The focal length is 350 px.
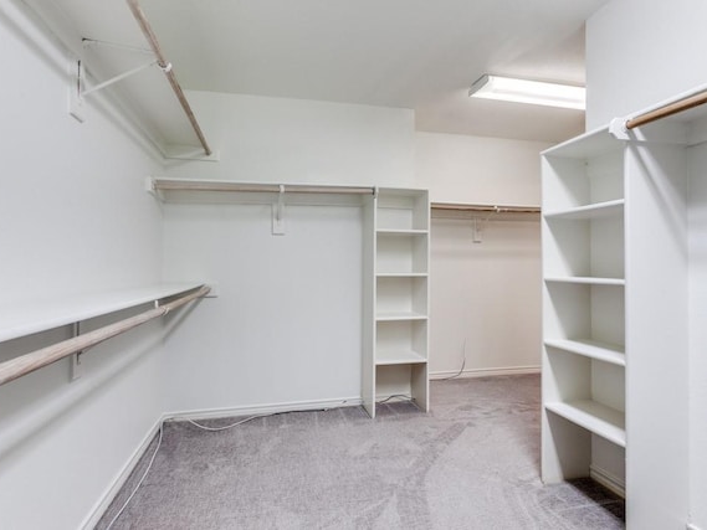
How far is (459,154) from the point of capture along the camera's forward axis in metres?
3.73

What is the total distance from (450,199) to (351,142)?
1.29 meters

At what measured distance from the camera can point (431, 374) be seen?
369 centimetres

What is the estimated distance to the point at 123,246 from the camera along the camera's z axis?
6.16 ft

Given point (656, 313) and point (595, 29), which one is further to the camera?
point (595, 29)

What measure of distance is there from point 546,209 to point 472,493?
1.57 metres

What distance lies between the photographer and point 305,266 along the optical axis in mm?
2909

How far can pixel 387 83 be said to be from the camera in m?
2.68

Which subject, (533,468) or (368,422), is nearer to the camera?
(533,468)

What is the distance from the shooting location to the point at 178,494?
1.80m

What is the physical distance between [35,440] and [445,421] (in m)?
2.45

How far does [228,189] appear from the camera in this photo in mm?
2472

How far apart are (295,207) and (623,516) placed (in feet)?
8.82

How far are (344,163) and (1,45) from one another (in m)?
2.19

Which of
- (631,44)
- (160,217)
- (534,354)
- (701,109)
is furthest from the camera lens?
(534,354)

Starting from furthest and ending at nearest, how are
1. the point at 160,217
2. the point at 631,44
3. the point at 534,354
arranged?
the point at 534,354
the point at 160,217
the point at 631,44

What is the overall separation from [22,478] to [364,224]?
243cm

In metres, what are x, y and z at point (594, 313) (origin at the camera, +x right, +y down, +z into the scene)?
(1.35, 0.27, 2.03)

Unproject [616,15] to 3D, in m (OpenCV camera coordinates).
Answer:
(1.35, -1.29, 1.87)

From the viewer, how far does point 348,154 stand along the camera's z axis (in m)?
2.99

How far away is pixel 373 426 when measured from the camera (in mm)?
2612

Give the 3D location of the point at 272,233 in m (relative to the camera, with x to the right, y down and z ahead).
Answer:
(-0.66, -0.25, 2.84)

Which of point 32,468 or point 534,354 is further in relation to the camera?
point 534,354
